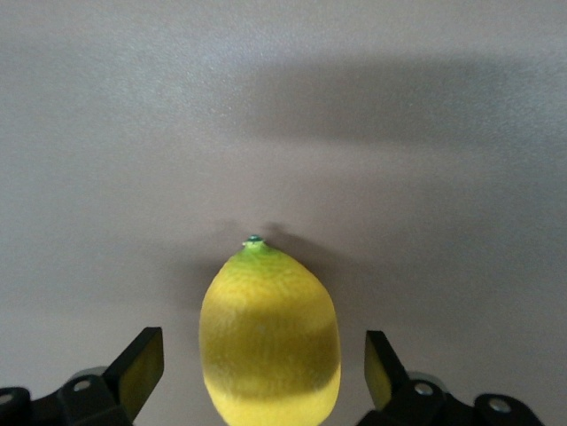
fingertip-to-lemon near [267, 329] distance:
1.7 in
